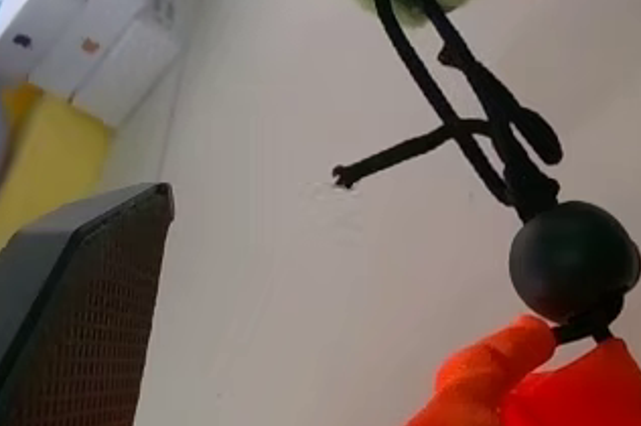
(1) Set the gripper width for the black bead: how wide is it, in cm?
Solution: 1.8
